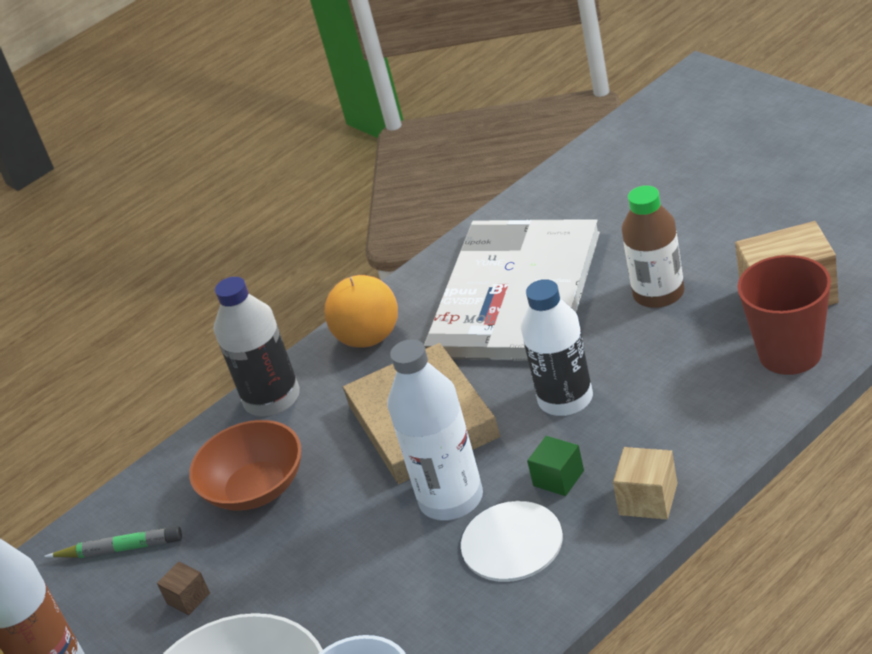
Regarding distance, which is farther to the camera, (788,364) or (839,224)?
(839,224)

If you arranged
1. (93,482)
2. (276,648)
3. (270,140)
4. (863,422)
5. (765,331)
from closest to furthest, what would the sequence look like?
1. (276,648)
2. (765,331)
3. (863,422)
4. (93,482)
5. (270,140)

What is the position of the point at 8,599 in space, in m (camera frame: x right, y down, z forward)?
(-0.344, 0.219, 1.256)

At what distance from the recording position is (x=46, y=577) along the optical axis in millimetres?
1470

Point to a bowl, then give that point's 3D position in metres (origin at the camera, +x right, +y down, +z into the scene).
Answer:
(246, 465), at (-0.185, 0.135, 1.524)

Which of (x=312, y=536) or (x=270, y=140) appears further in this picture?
(x=270, y=140)

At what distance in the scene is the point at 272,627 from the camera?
52.05 inches

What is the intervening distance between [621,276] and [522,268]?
0.104m

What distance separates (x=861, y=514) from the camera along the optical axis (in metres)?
2.523

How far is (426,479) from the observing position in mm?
1386

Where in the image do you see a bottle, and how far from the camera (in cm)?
[432,435], 135.0 cm

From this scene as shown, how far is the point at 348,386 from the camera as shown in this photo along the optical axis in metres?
1.546

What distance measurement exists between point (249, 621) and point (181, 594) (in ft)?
0.281

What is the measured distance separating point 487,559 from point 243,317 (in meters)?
0.348

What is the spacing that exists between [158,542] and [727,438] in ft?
1.756

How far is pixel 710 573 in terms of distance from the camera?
2497mm

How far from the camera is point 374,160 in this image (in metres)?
3.631

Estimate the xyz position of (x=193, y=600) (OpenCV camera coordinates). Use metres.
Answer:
(-0.216, 0.244, 1.395)

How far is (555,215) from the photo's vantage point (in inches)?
68.34
